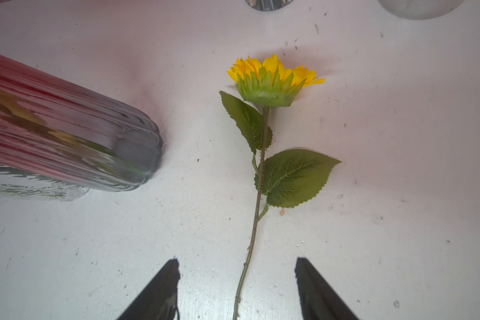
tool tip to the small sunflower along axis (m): 0.134
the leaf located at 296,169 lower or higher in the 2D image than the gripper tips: higher
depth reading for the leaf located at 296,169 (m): 0.208
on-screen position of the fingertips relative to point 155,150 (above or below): below
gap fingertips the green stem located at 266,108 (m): 0.168
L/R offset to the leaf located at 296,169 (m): right by 0.061
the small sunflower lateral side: right
